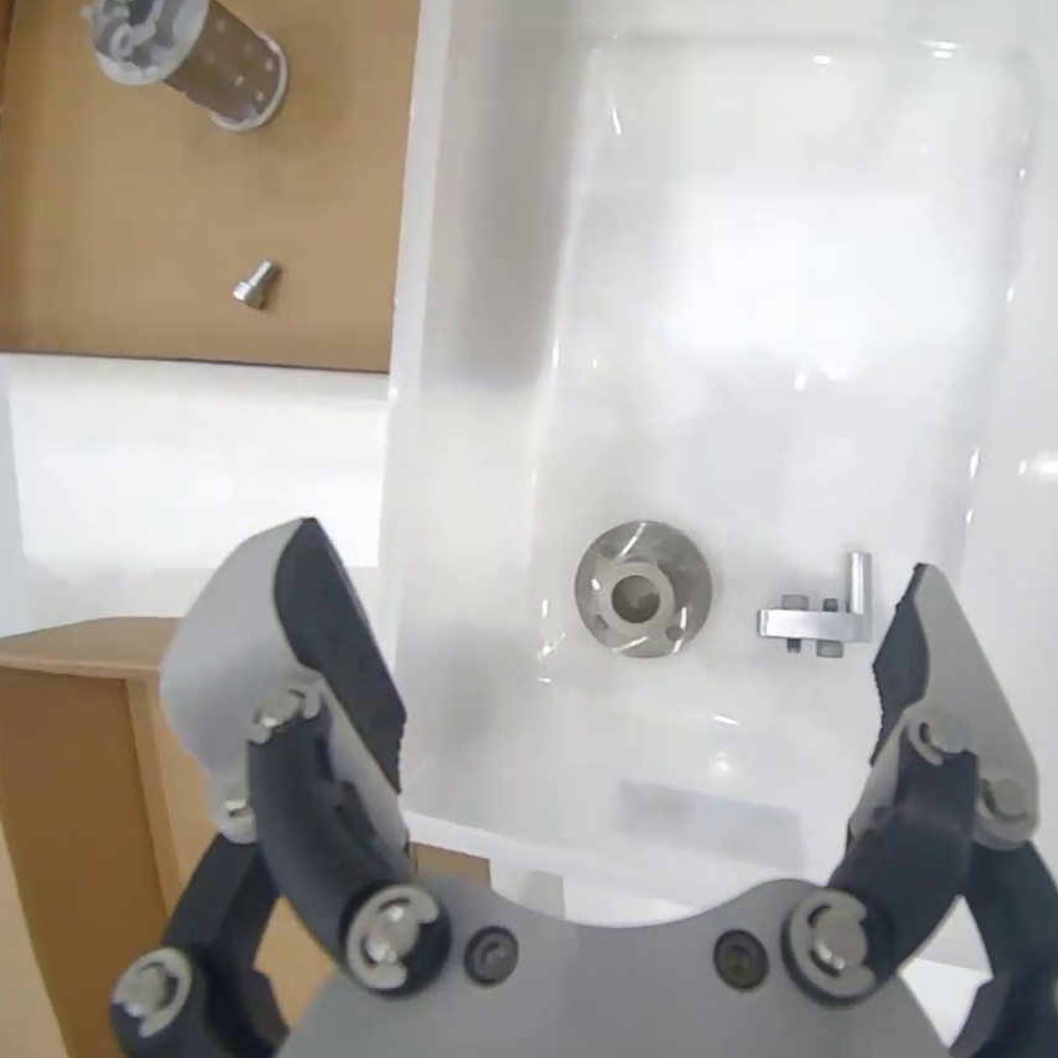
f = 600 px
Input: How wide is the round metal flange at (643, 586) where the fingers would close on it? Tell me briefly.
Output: Maybe 6 centimeters.
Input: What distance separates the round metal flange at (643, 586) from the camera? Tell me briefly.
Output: 24 centimeters, roughly.
